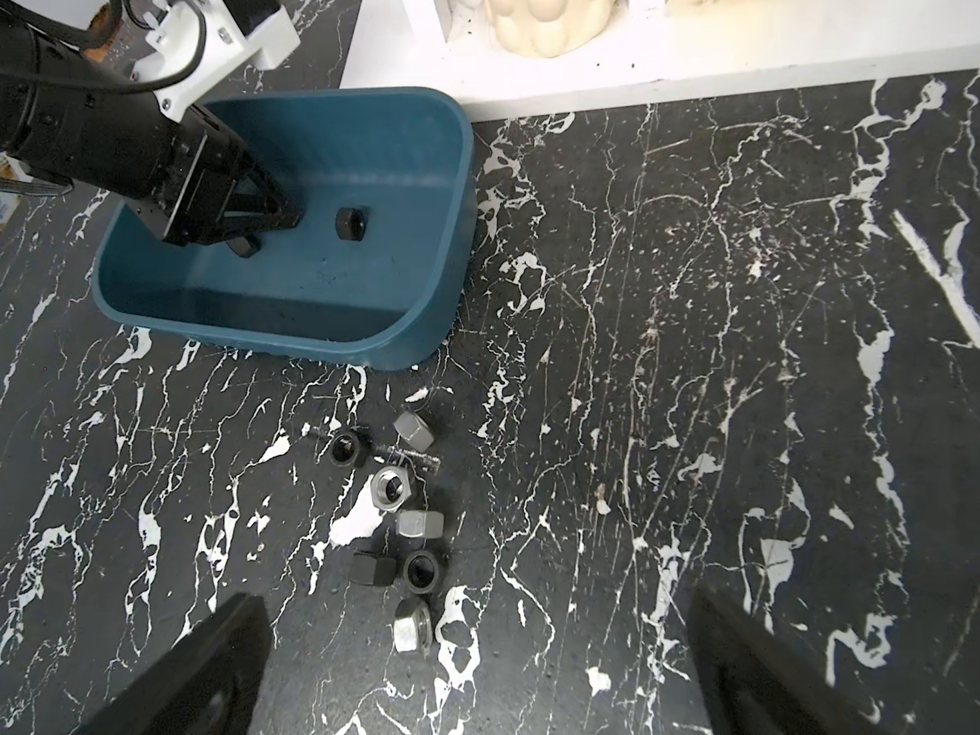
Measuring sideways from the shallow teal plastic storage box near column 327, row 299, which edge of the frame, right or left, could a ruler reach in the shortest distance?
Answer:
left
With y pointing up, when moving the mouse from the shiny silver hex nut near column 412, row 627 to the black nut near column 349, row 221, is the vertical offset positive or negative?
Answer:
positive
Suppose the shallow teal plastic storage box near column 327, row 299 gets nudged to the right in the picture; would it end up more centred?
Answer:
yes
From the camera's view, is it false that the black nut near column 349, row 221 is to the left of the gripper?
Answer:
no
